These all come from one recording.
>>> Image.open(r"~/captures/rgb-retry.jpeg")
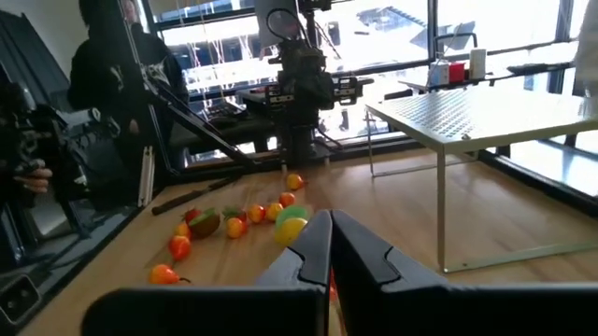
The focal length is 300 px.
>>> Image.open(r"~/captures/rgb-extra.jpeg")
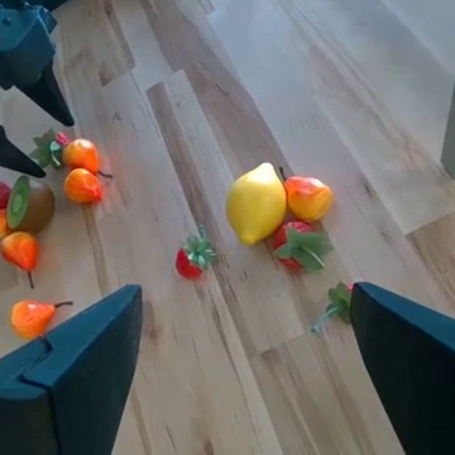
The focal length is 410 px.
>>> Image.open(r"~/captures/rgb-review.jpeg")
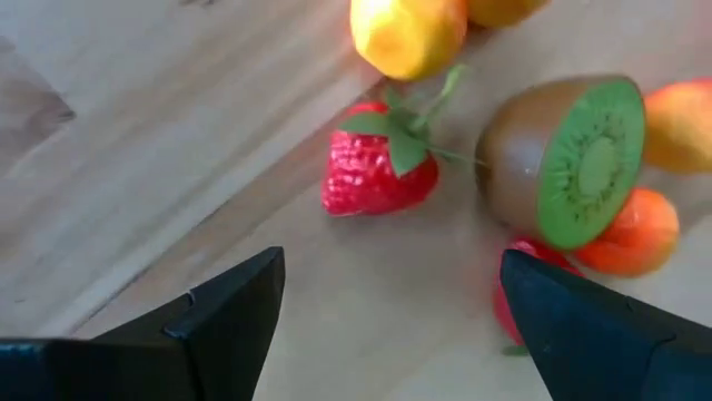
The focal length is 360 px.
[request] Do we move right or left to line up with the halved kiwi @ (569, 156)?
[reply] I'm going with right.
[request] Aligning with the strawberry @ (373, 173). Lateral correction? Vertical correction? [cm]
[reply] 0.6 cm left and 3.1 cm up in the gripper frame.
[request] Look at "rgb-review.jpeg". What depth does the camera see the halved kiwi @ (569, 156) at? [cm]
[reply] It's 8.9 cm away.
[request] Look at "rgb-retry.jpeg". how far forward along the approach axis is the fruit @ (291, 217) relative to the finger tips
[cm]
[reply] 31.3 cm forward.
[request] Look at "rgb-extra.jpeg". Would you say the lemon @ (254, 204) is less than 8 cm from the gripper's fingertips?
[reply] no
